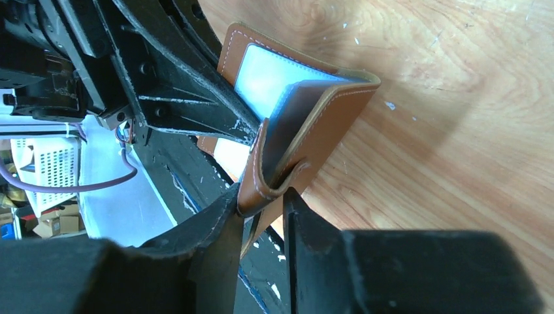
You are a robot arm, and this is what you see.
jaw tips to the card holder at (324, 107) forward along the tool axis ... 15 mm
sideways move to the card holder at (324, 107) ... Right 28 mm
